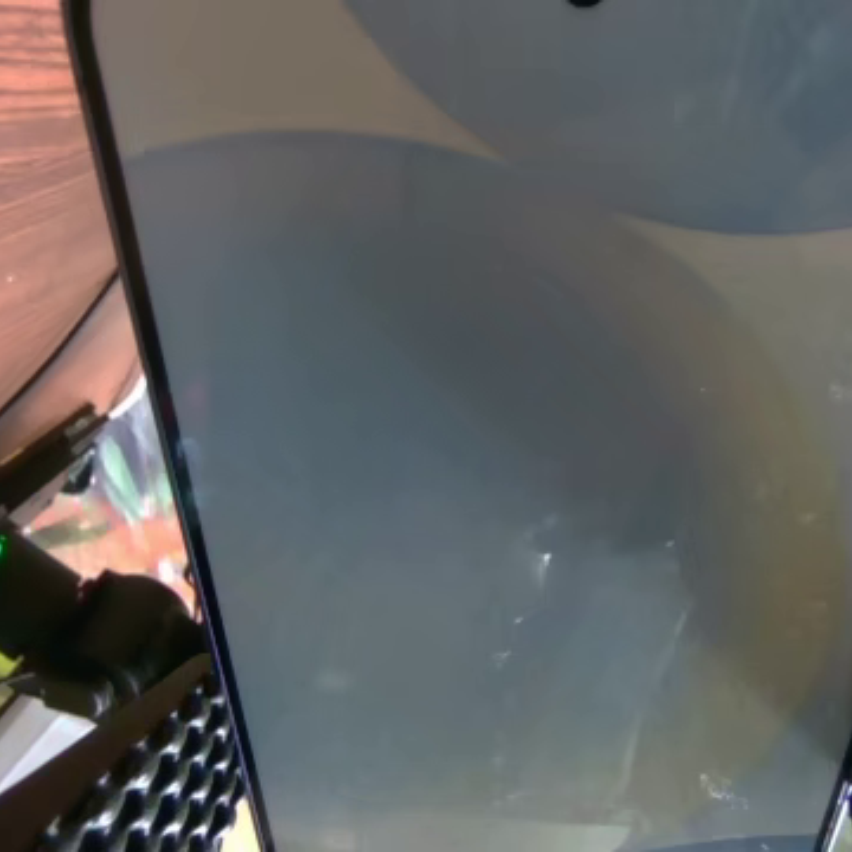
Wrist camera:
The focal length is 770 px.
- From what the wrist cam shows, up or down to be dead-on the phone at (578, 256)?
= up
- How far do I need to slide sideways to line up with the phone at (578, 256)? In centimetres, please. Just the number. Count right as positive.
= 0.5
